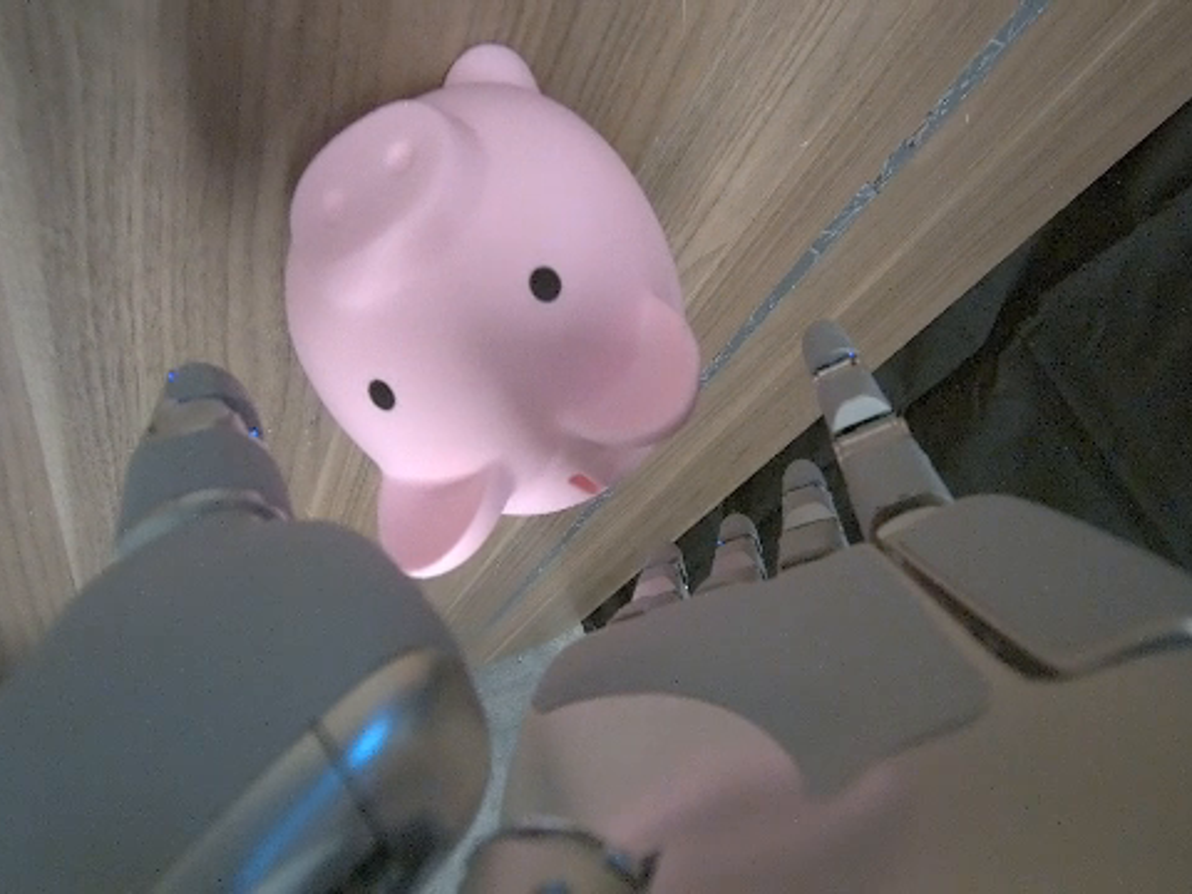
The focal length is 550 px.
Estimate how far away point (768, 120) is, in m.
0.241
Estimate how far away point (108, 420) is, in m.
0.215
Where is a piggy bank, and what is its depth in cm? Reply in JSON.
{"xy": [487, 296], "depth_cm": 13.2}
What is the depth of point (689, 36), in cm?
19.4
